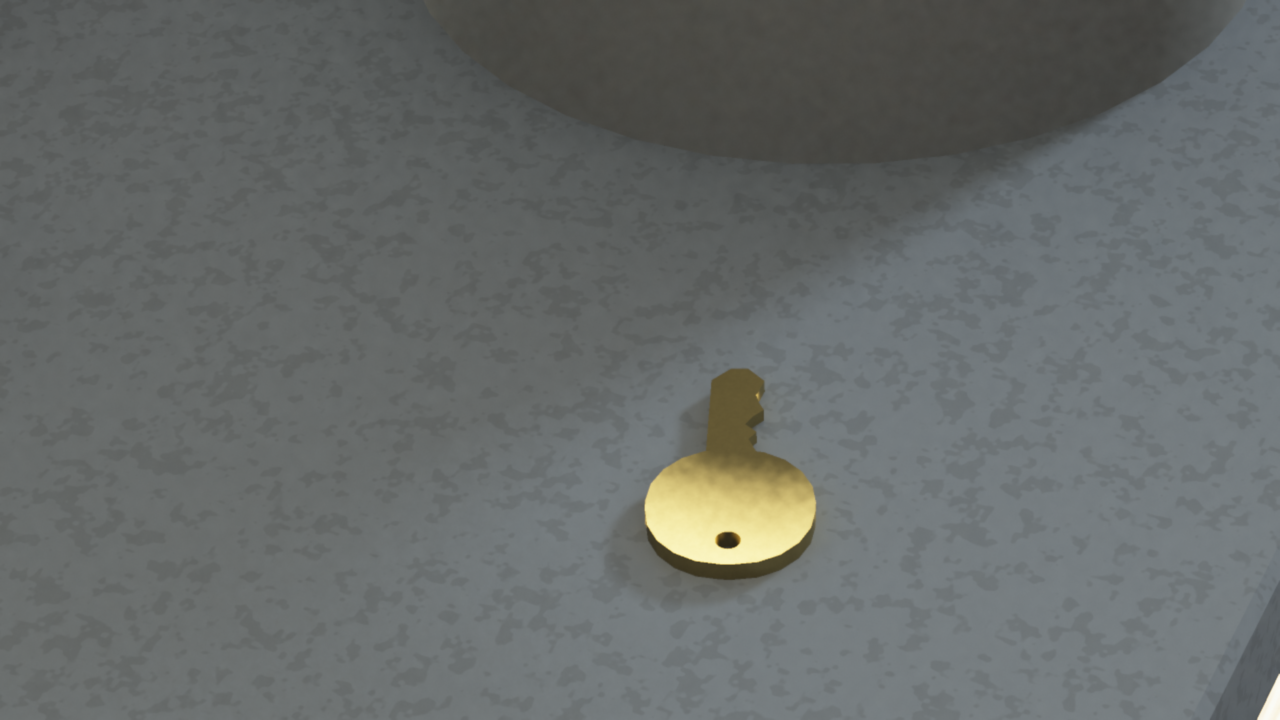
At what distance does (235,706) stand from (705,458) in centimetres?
8.4

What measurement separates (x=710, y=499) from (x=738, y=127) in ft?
0.30

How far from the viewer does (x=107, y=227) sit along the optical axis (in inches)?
23.29

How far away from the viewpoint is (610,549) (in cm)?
52.4

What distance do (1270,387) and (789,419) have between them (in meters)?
0.08

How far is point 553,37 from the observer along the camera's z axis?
0.60 m

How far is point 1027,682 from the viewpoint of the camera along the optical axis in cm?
49.9

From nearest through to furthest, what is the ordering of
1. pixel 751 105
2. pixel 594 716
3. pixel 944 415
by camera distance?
pixel 594 716 < pixel 944 415 < pixel 751 105

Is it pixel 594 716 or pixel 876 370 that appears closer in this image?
pixel 594 716

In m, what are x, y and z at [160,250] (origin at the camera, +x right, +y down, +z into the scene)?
(-0.082, -0.019, 0.586)

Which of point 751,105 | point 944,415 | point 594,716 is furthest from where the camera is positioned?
point 751,105

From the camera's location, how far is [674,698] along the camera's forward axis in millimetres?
499

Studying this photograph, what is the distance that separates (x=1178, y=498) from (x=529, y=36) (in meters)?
0.15

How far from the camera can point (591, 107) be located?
60.7cm

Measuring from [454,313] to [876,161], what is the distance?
0.08 m

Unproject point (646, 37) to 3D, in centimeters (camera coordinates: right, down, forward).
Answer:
(0.1, -5.5, 58.9)

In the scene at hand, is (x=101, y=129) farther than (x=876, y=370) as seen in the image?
Yes

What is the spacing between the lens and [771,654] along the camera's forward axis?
506 mm

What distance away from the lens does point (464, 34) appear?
62.4cm

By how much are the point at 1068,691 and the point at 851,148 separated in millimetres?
132

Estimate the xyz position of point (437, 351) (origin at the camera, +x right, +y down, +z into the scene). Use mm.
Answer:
(-33, -1, 562)

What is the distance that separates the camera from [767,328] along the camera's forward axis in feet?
1.85
